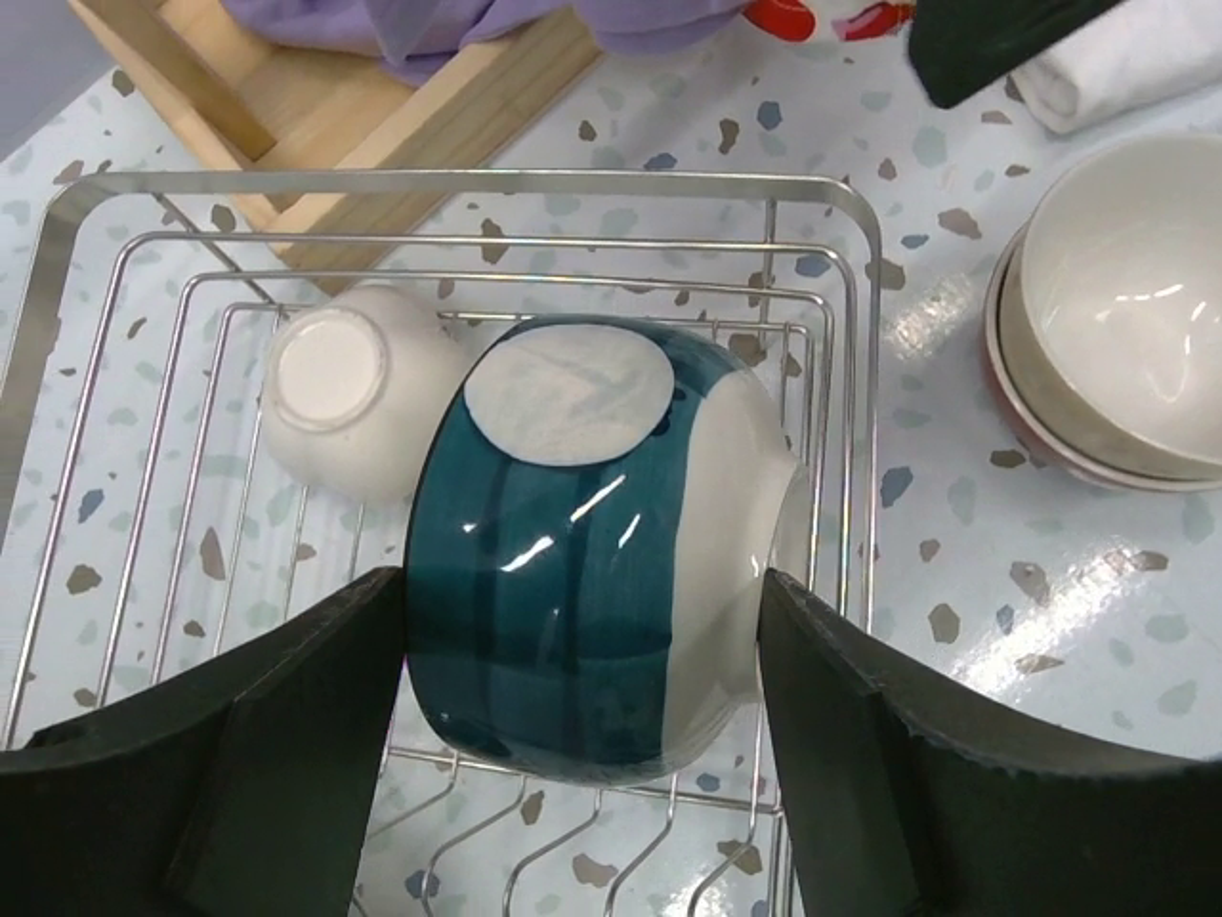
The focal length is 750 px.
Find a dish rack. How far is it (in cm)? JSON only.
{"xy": [172, 593], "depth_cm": 36.2}
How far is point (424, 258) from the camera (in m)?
0.377
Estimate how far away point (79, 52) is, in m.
0.434
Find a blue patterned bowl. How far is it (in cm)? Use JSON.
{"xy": [613, 491], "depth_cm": 13.3}
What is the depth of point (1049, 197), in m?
0.240
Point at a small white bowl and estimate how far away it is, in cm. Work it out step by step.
Location: (367, 371)
Edge pixels: (312, 484), (399, 291)
Apparent span = sqrt((399 - 312)^2 + (484 - 291)^2) = 212 px
True span: about 9.0 cm
Depth = focal length * true span / apparent span = 750 * 9.0 / 212 = 31.8 cm
